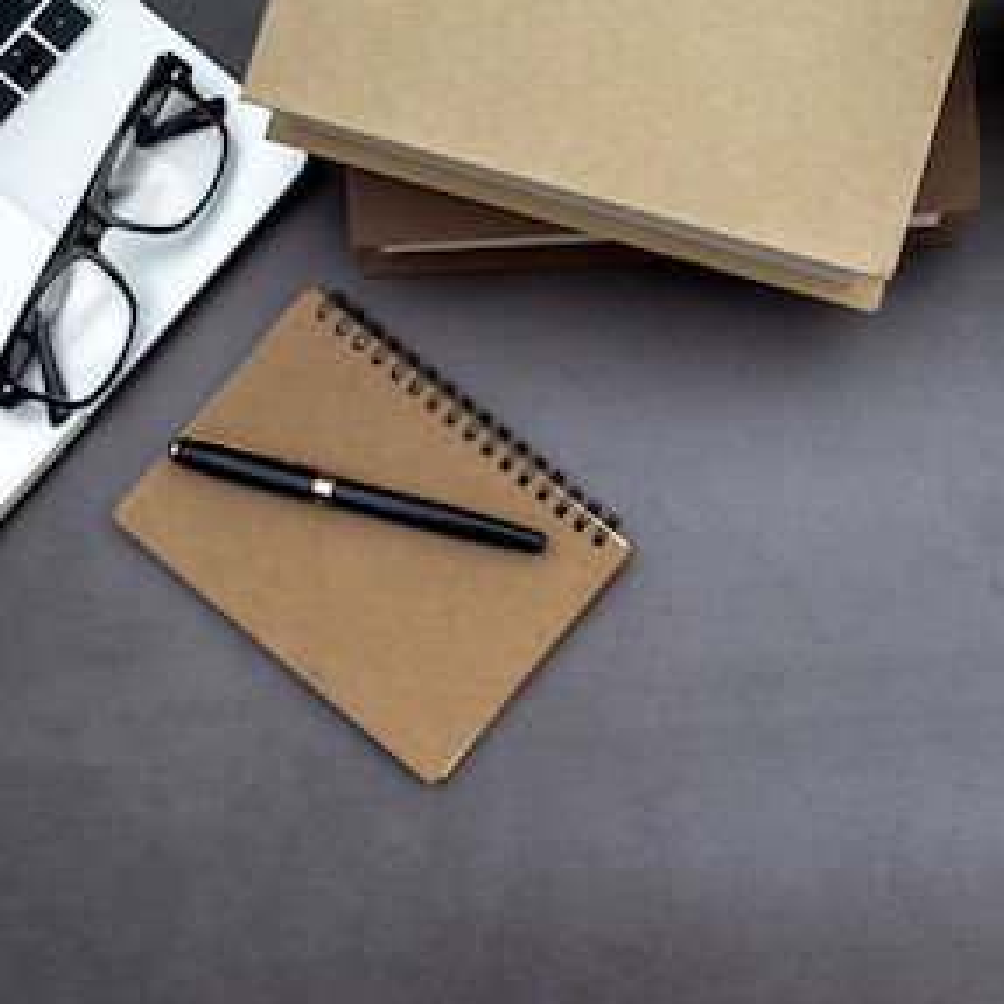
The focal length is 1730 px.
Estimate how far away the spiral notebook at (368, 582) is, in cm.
84.0
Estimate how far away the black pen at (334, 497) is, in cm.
82.9
